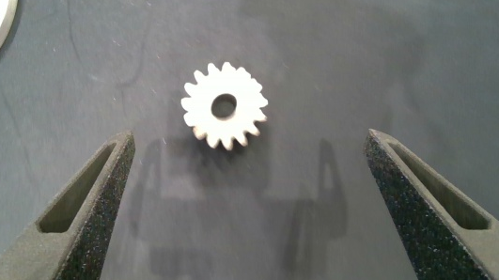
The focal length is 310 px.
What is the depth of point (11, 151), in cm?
18.4
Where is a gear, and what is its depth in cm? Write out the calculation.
Pixel: (228, 85)
Edge pixels: (194, 77), (251, 134)
Size in pixels = √((251 - 194)² + (134 - 77)²) = 81 px
Actual size ≈ 4.1 cm
Distance from the camera = focal length × actual size / size in pixels = 310 × 4.1 / 81 = 15.7 cm
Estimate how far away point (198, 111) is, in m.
0.16
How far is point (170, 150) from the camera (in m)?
0.18
